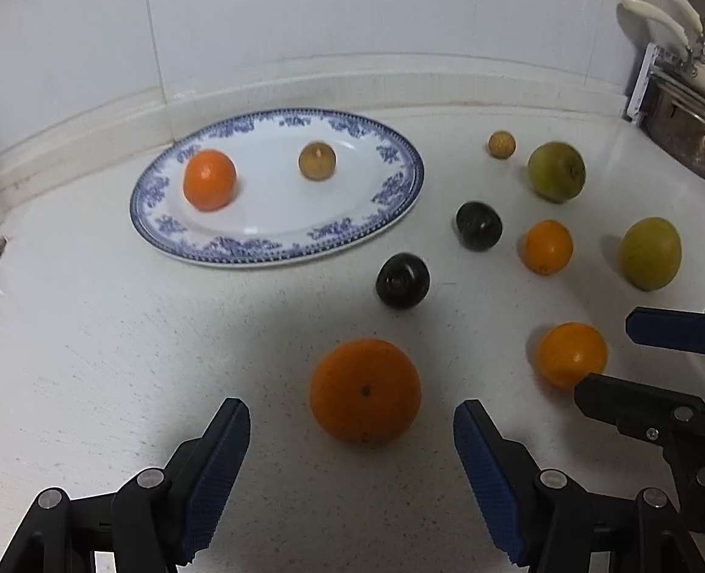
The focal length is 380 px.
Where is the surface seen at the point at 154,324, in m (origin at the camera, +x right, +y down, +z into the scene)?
(-0.104, 0.019, 0.176)

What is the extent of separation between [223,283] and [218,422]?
11.2 centimetres

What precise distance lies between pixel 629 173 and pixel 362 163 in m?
0.32

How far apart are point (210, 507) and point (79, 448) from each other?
107 mm

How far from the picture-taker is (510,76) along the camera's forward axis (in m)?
0.39

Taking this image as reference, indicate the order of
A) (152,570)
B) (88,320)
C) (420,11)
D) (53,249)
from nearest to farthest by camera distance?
(152,570) → (88,320) → (53,249) → (420,11)

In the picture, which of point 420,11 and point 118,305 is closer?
point 118,305

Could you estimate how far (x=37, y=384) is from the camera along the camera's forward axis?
145 mm

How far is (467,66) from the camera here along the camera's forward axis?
0.38 meters

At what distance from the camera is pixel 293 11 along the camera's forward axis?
11.04 inches

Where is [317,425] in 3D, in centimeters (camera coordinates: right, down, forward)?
(-1.4, 5.7, 14.5)

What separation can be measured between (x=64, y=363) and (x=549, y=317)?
26.8cm

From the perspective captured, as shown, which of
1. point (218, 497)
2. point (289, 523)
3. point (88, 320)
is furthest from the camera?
point (88, 320)

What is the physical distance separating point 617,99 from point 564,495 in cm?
68.3

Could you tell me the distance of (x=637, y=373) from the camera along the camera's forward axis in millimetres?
161

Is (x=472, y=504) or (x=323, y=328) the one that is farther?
(x=323, y=328)

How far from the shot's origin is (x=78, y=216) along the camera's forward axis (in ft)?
0.81

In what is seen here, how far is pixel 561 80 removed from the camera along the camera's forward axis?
0.42 metres

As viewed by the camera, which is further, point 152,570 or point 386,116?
point 386,116

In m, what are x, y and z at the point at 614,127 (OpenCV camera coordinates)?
(0.415, -0.260, 0.448)

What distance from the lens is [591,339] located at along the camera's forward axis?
143 millimetres

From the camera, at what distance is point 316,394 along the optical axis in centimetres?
12.6

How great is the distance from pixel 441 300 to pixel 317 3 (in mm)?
303
